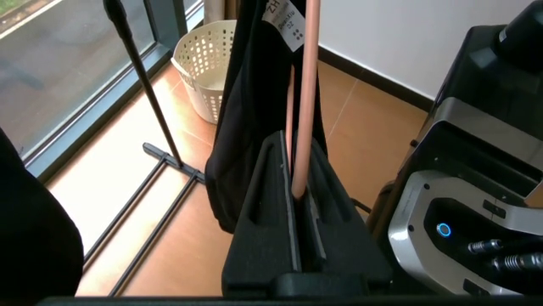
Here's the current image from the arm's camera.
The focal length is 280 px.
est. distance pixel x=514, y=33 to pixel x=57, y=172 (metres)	1.56
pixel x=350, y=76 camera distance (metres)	1.69
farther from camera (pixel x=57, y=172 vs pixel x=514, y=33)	pixel x=57, y=172
